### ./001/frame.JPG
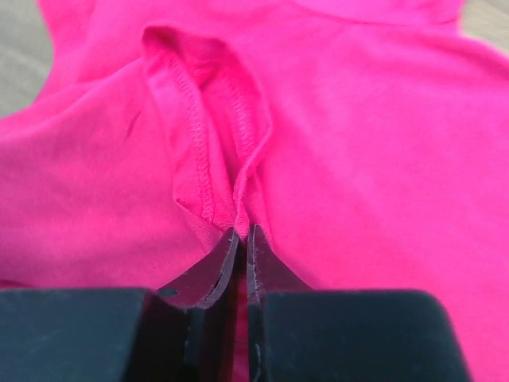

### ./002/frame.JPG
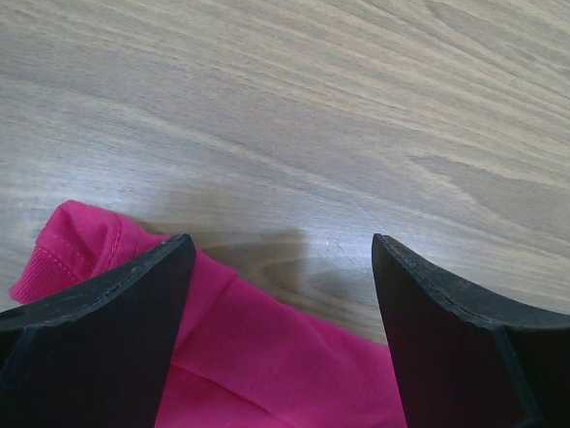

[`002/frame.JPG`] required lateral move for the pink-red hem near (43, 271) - left
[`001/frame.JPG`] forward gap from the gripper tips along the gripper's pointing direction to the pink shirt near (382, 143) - 4.8cm
